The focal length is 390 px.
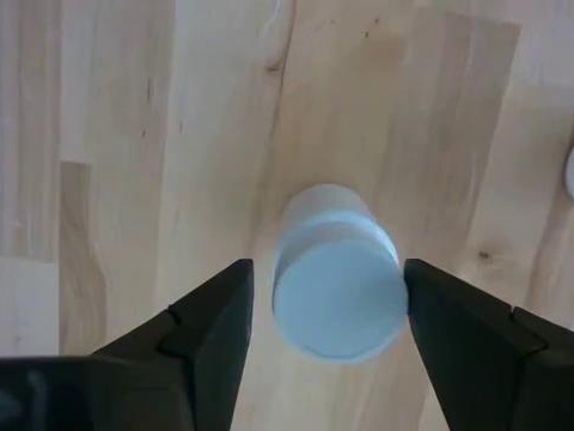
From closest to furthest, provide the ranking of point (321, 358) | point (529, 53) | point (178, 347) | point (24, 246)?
point (178, 347) → point (321, 358) → point (529, 53) → point (24, 246)

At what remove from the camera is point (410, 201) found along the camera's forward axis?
0.543 feet

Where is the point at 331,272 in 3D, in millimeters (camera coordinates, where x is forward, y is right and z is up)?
(98, 11, -14)

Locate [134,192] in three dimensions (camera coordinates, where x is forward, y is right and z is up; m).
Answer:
(0.171, -0.066, 0.010)

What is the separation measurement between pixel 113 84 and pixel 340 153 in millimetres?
98

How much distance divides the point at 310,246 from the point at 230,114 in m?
0.085

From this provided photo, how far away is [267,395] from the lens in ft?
0.633

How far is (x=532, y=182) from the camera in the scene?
0.161 meters

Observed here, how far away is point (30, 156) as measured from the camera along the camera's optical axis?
169 mm

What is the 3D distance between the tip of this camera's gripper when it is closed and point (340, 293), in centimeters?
1.0

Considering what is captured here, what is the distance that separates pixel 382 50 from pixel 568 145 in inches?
3.45

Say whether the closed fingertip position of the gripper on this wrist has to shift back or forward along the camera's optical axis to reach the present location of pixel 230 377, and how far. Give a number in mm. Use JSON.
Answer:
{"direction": "back", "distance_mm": 28}

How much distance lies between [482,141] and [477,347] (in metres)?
0.112

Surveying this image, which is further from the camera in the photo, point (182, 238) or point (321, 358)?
point (182, 238)

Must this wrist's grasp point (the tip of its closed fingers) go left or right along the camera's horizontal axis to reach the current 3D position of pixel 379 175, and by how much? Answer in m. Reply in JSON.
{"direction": "right", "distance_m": 0.025}

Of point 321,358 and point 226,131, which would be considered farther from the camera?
point 226,131

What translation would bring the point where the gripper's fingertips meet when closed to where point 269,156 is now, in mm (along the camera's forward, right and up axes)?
(55, -21, 44)

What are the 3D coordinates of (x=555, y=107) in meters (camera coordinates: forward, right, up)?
(0.153, 0.110, 0.044)

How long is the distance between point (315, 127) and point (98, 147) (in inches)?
3.64

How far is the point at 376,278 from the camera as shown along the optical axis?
0.319 feet

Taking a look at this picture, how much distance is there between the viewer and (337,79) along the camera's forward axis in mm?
156

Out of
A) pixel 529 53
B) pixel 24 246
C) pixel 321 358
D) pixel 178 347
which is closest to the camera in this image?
pixel 178 347

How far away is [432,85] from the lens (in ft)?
0.506

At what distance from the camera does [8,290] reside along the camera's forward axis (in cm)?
18.6

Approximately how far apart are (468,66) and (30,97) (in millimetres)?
180

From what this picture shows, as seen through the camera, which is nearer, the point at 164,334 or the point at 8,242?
the point at 164,334

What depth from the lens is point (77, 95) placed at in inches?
6.39
